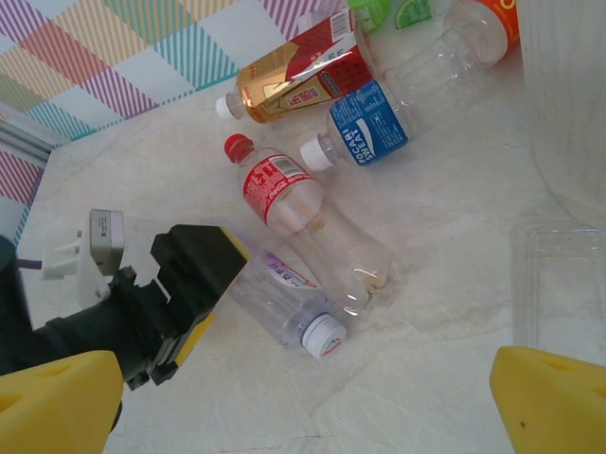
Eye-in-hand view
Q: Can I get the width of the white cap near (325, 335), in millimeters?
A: 31 mm
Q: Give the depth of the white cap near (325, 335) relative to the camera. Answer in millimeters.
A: 276 mm
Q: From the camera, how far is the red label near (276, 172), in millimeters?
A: 330 mm
